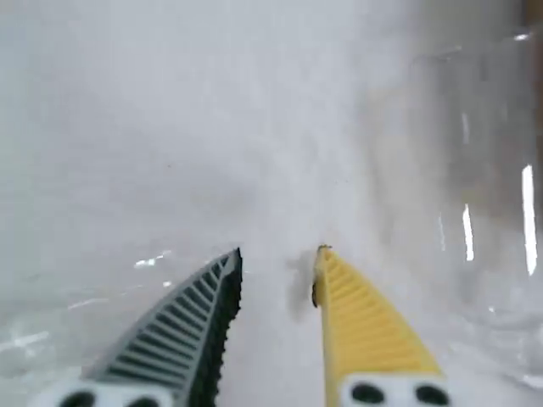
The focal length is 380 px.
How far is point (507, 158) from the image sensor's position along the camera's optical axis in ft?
0.468

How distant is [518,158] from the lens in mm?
142

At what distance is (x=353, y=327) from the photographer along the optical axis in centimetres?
9.7

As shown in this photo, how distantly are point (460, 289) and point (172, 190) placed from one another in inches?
4.97

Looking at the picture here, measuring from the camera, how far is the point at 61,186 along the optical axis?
165mm

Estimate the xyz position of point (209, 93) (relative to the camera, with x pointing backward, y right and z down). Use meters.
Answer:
(-0.148, -0.024, -0.043)

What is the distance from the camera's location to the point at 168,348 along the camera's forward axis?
0.288 feet

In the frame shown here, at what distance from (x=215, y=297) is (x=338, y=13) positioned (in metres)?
0.106

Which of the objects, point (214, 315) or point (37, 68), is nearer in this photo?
point (214, 315)

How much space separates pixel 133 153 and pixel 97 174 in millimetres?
19

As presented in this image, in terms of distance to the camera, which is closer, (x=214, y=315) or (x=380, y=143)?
(x=214, y=315)

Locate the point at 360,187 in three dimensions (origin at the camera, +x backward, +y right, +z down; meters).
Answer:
(-0.152, 0.035, -0.007)

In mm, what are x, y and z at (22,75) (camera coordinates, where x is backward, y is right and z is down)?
(-154, -101, -52)

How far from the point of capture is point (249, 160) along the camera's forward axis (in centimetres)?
15.4

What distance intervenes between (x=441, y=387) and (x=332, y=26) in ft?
0.387

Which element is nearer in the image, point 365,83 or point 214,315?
point 214,315

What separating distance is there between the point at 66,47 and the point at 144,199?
0.215ft

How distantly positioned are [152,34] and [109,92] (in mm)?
29

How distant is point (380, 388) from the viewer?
0.076m

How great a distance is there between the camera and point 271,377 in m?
0.179

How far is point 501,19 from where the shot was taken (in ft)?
0.429
